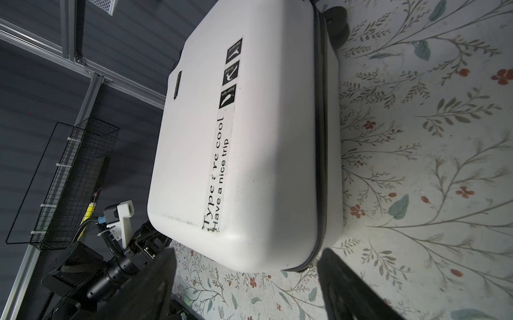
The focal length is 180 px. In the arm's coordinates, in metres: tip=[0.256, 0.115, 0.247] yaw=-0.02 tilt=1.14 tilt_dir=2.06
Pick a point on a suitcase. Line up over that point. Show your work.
Suitcase: at (244, 199)
Going straight down, the gripper lands at: (373, 250)
Gap right in the image ≈ -0.034 m
Gap up in the image ≈ 0.039 m
Image right, in the arm's axes = (cos(yaw), sin(yaw)) = (cos(-0.02), sin(-0.02)) = (1.000, -0.020)
Image up, in the arm's axes = (-sin(yaw), cos(yaw)) = (0.020, 1.000)
Move = gap right * image right + gap up * image up = -0.034 * (1.000, -0.020) + 0.039 * (0.020, 1.000) = (-0.033, 0.040) m
New position = tip + move = (0.256, 0.115) + (-0.033, 0.040) = (0.223, 0.155) m
Length of the move = sqrt((-0.033)^2 + 0.040^2) = 0.052 m
Lined up before the move (within 0.02 m)? 0.052 >= 0.02, so no
